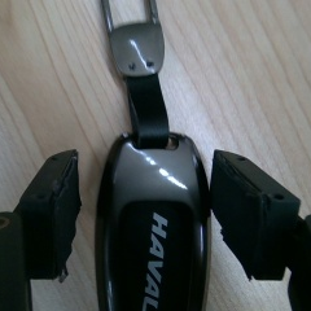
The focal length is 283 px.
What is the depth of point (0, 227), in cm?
6.3
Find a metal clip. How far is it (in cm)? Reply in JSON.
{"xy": [136, 48], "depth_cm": 10.5}
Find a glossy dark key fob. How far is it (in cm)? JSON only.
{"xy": [152, 220], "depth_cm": 10.1}
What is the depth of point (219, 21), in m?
0.115
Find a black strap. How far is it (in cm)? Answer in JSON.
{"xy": [147, 110], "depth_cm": 10.0}
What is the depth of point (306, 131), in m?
0.116
